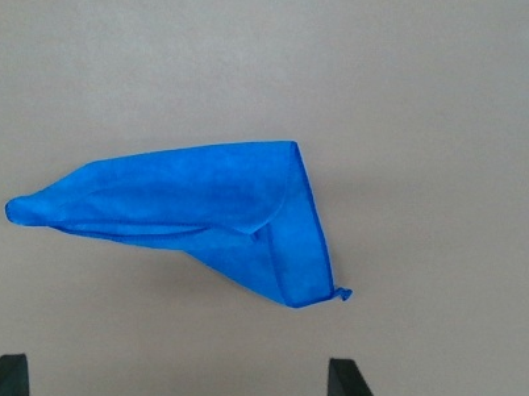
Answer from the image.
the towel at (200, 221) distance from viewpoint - 53.6 cm
